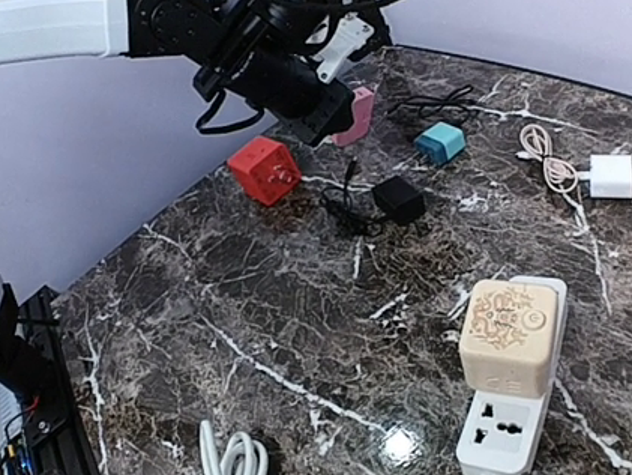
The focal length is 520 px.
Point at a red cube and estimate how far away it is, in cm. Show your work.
Location: (266, 170)
Edges: (246, 144), (285, 194)
Span in the image = sqrt((285 - 246)**2 + (194 - 144)**2) = 63 px
Physical span ~ 8.1 cm
Depth = focal length * physical span / span in the image = 520 * 8.1 / 63 = 66.9 cm
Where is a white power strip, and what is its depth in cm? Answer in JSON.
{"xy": [503, 426], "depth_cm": 30.5}
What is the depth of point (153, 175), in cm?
78.3
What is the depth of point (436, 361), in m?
0.397
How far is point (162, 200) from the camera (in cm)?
80.7
